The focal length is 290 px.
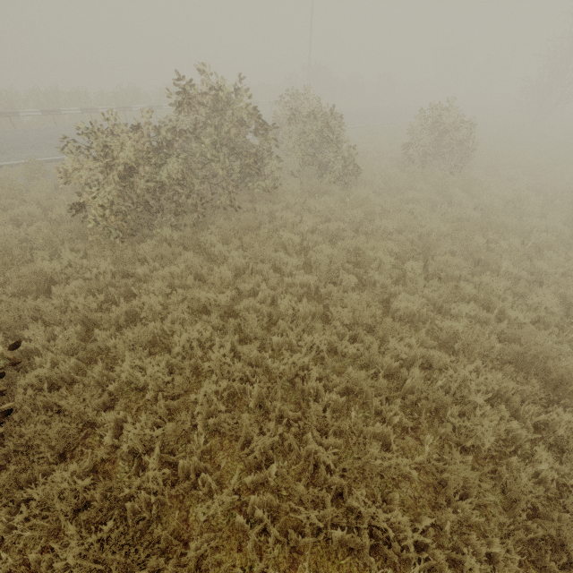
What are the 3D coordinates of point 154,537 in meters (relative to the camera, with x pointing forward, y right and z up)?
(2.87, -1.32, -2.51)

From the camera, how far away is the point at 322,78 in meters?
30.8

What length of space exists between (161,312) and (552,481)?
6568 mm

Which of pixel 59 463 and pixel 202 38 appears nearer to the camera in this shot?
pixel 59 463

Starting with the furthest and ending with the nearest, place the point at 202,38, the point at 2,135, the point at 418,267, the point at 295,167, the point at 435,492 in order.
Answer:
the point at 202,38, the point at 2,135, the point at 295,167, the point at 418,267, the point at 435,492

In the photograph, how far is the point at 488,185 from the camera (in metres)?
12.1

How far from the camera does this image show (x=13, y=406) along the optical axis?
3711mm

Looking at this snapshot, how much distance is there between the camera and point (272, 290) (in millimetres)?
5980

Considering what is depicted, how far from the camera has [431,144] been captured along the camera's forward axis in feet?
43.6

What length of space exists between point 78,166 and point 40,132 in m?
13.4

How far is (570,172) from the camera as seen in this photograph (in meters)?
13.9

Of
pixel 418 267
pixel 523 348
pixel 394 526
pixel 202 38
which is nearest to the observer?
pixel 394 526

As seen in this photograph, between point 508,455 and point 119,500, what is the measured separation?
202 inches

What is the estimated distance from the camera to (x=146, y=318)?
574 cm

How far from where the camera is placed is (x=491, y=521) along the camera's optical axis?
3406mm

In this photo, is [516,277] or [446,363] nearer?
[446,363]

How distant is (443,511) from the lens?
3.10 m

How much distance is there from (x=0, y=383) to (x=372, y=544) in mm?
5564

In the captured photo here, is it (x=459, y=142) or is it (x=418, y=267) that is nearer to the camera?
(x=418, y=267)

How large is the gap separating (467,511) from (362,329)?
2730 millimetres

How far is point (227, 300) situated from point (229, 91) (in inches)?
229
